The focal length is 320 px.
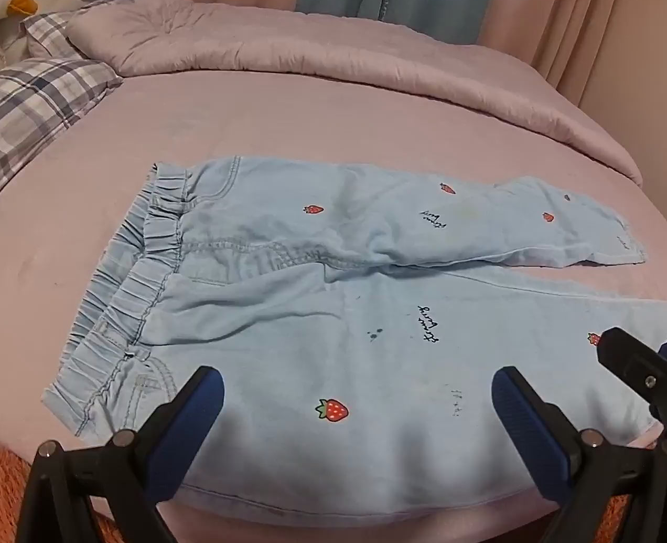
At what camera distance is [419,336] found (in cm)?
21.3

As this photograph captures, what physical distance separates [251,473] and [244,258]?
145 millimetres

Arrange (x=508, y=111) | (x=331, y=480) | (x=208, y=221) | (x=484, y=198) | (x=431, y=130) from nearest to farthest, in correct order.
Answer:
(x=331, y=480)
(x=208, y=221)
(x=484, y=198)
(x=431, y=130)
(x=508, y=111)

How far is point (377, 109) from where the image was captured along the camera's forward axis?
1.727 ft

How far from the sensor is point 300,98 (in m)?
0.52

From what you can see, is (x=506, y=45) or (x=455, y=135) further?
(x=506, y=45)

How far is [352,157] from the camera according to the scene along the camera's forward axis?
1.264 feet

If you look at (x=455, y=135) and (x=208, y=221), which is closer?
(x=208, y=221)

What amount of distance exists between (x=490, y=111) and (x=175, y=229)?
708 mm

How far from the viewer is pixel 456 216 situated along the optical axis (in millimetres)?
268

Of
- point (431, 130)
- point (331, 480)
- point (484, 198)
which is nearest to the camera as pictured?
point (331, 480)

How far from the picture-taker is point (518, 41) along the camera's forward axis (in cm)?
106.6

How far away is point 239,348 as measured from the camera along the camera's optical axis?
0.607ft

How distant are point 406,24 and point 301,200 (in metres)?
1.34

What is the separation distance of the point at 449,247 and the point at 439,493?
0.593 ft

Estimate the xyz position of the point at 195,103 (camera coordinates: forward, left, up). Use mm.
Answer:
(475, 251, 297)

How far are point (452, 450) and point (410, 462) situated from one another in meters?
0.03

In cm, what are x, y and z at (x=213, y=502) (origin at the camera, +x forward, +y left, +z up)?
(12.6, 6.5, -11.8)

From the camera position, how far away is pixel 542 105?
60.5 cm

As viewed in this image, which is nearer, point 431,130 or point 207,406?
point 207,406

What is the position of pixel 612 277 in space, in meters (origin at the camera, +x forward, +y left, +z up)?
(0.307, -0.371, -0.005)

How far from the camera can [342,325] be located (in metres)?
0.21

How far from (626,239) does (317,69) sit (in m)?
0.71
